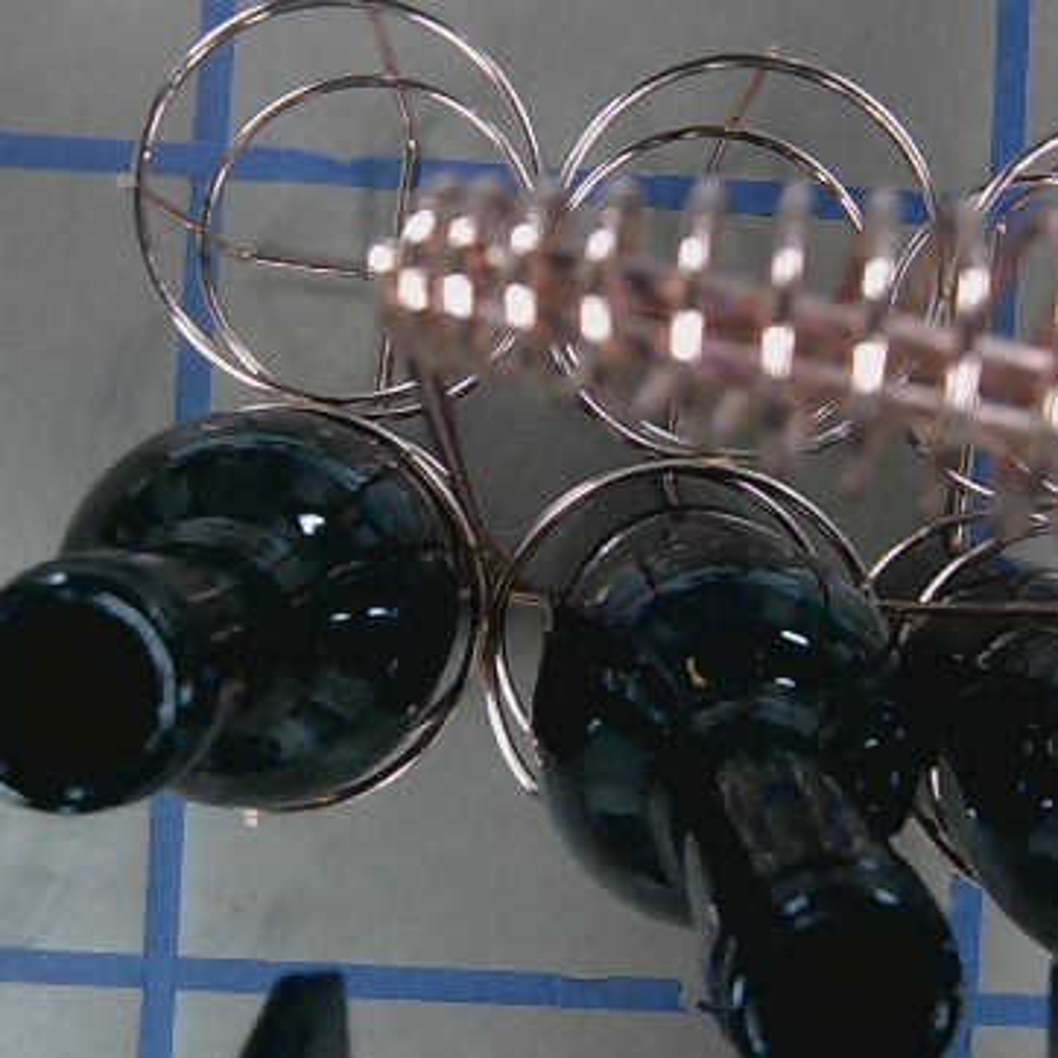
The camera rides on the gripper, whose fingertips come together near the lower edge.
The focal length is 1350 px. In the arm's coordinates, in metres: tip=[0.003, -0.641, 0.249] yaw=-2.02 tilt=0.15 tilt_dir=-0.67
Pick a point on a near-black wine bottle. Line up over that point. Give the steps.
Near-black wine bottle: at (238, 632)
Spot straight below the gripper: (693, 1013)
Offset right in the image ≈ -0.059 m
Offset up in the image ≈ 0.045 m
Image right, in the arm's axes = (cos(yaw), sin(yaw)) = (cos(-2.02), sin(-2.02)) = (-0.434, -0.901)
Image up, in the arm's axes = (-sin(yaw), cos(yaw)) = (0.901, -0.434)
Move = offset right × image right + offset up × image up = -0.059 × (-0.434, -0.901) + 0.045 × (0.901, -0.434) = (0.066, 0.034) m
Goal = tip + move = (0.003, -0.641) + (0.066, 0.034) = (0.069, -0.607) m
Distance to move = √(0.066² + 0.034²) = 0.074 m
Lined up before moving (within 0.02 m)? 0.074 ≥ 0.02, so no
